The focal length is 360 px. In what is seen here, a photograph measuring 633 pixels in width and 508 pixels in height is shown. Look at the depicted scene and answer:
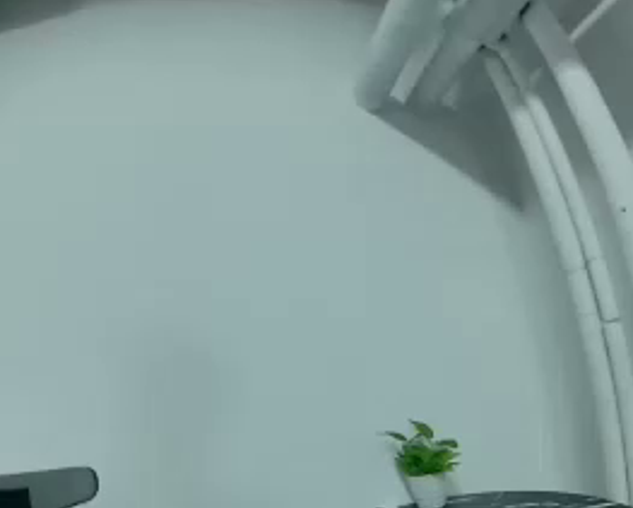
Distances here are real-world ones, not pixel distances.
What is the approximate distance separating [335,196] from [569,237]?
25.85 inches

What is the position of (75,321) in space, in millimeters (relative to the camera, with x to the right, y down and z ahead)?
(-619, 145, 832)

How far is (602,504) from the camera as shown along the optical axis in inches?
19.46

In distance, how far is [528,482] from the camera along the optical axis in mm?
878

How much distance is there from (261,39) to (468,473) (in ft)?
5.260

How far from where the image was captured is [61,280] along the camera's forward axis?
862mm

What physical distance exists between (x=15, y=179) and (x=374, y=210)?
1.082 metres

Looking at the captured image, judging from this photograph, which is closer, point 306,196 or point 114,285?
point 114,285

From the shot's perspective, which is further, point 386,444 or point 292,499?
point 386,444

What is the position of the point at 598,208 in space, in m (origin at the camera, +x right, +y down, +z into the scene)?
(0.685, -0.147, 0.784)

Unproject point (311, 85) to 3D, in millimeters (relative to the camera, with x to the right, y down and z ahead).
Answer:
(-18, -583, 1264)

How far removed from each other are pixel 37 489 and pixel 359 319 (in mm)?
876

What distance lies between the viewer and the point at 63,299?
0.846m

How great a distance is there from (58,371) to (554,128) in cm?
142.8

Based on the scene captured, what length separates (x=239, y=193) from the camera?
104.9 cm

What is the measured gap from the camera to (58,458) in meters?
0.692

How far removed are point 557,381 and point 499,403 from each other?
0.250 m

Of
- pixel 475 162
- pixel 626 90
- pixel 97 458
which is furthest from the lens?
pixel 475 162

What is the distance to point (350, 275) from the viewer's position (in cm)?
102.5

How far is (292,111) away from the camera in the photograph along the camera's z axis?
3.943 ft

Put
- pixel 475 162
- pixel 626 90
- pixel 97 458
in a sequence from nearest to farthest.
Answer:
pixel 97 458
pixel 626 90
pixel 475 162

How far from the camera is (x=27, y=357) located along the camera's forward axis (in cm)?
76.8

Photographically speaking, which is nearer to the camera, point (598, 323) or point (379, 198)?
point (598, 323)
